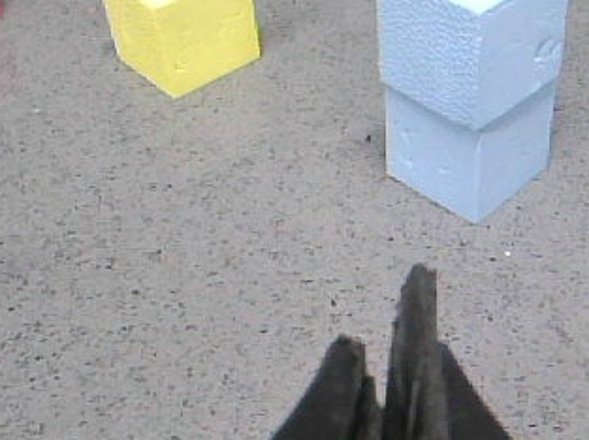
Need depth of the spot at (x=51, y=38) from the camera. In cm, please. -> 59.2 cm
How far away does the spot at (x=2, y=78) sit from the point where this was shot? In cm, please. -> 56.5 cm
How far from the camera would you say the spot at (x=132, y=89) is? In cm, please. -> 54.6 cm
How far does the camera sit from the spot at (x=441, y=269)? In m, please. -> 0.415 m
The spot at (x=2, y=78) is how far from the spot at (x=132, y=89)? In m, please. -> 0.080 m
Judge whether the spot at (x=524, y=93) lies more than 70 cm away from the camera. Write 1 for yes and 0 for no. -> 0
